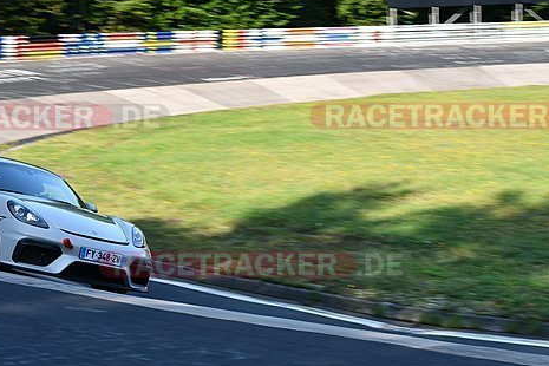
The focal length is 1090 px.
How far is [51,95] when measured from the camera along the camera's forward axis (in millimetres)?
30888

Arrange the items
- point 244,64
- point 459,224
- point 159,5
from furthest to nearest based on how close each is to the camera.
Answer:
point 159,5 > point 244,64 > point 459,224

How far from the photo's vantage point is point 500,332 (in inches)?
412

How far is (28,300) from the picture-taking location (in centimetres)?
914

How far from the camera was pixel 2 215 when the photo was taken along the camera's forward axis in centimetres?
1052

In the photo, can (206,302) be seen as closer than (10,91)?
Yes

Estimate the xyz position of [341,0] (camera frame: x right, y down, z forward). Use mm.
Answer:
(3740, -10135, 60575)

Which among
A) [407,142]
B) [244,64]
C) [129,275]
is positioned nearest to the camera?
[129,275]

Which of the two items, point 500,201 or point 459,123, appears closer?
point 500,201

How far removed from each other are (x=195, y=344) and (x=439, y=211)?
9448 millimetres

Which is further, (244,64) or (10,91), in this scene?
(244,64)

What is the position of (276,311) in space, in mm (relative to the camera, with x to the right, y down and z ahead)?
(22, 1263, 10850)

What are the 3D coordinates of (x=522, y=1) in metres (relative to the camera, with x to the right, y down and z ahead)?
(11.55, -8.45, 50.99)

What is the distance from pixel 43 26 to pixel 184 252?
4114cm

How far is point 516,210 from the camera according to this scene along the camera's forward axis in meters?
16.8

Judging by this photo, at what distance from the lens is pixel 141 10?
55.0 metres

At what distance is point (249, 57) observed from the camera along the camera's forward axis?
43.0 meters

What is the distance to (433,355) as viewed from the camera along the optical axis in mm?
8148

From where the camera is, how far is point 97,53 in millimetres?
43788

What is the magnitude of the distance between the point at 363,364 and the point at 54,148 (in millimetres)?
17090

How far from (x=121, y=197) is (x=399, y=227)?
17.2 feet

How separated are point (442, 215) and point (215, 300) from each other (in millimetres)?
6200

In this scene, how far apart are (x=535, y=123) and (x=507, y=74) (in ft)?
34.2
